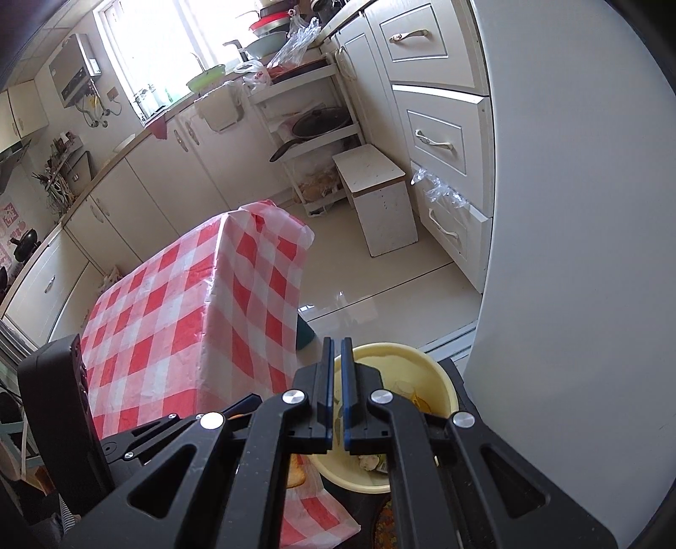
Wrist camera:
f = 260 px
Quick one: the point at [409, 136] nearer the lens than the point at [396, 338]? Yes
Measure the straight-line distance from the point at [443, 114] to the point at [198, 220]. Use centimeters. 133.7 centimetres
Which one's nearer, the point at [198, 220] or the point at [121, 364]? The point at [121, 364]
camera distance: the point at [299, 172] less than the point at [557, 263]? No
